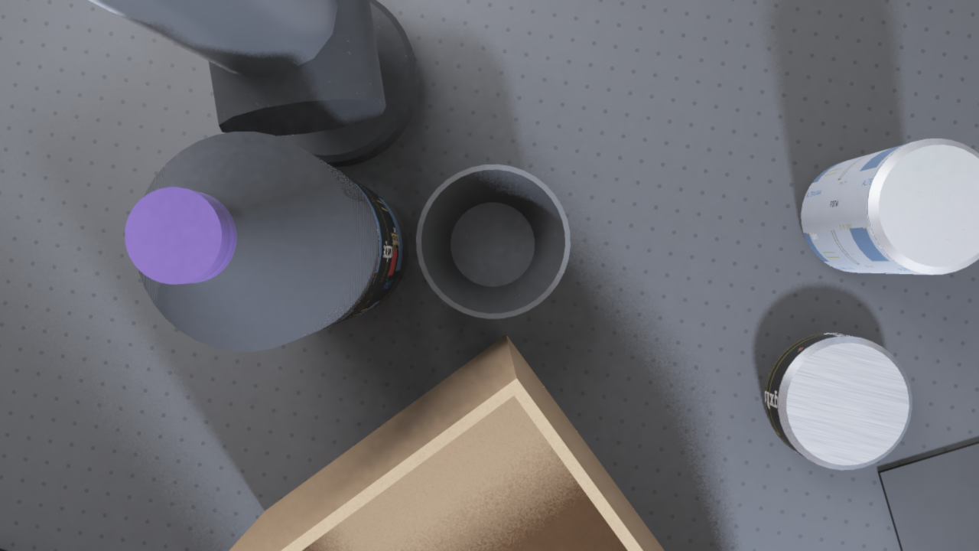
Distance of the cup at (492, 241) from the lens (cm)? 57.6 centimeters
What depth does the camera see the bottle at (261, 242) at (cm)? 30.1 centimeters
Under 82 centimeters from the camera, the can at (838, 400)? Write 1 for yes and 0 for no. 1
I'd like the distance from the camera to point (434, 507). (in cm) 58.0 centimeters
